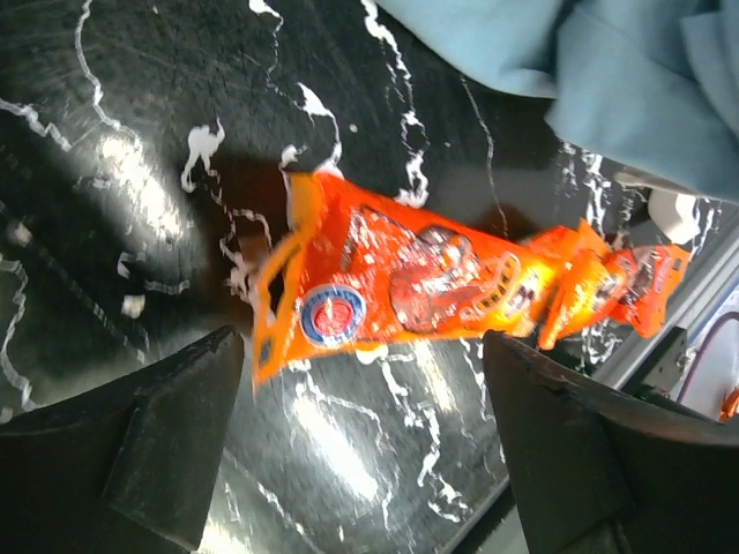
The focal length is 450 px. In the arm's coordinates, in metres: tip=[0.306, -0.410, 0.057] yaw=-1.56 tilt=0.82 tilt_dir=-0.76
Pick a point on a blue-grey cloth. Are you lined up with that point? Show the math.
Blue-grey cloth: pixel (640, 74)
Going straight down, the gripper lands at: (339, 323)
Error right in the picture ≈ 0.130 m
Error up in the picture ≈ 0.091 m
Picture right, in the arm's axes = (cos(yaw), sin(yaw)) = (cos(-1.56), sin(-1.56)) = (0.011, -1.000)
Picture up, in the arm's axes = (-sin(yaw), cos(yaw)) = (1.000, 0.011)
Move = error right × picture right + error up × picture up = 0.130 × (0.011, -1.000) + 0.091 × (1.000, 0.011) = (0.092, -0.129) m
Goal = tip + move = (0.306, -0.410) + (0.092, -0.129) = (0.398, -0.539) m
Length of the move = √(0.092² + (-0.129)²) = 0.158 m
Lined up (within 0.02 m)? 0.158 ≥ 0.02, so no
